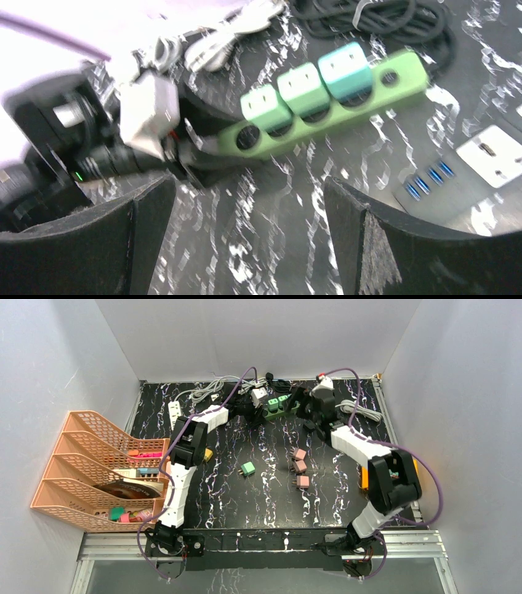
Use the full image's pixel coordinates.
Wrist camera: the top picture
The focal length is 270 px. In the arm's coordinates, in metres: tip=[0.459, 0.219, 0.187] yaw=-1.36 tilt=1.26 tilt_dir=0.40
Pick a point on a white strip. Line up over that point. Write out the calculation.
White strip: pixel (492, 153)
Spot straight below the gripper: (333, 210)
Gap right in the image ≈ 0.138 m
Gap up in the image ≈ 0.030 m
Image right, in the arm's axes = (cos(yaw), sin(yaw)) = (cos(-1.36), sin(-1.36)) = (0.209, -0.978)
Image up, in the arm's axes = (-sin(yaw), cos(yaw)) = (0.978, 0.209)
Move = gap right × image right + gap up × image up = 0.138 × (0.209, -0.978) + 0.030 × (0.978, 0.209) = (0.058, -0.129) m
Target = tip + move = (0.459, 0.219) + (0.058, -0.129) = (0.517, 0.090) m
Length of the move = √(0.058² + (-0.129)²) = 0.141 m
Already lined up (within 0.02 m)? 0.141 ≥ 0.02, so no
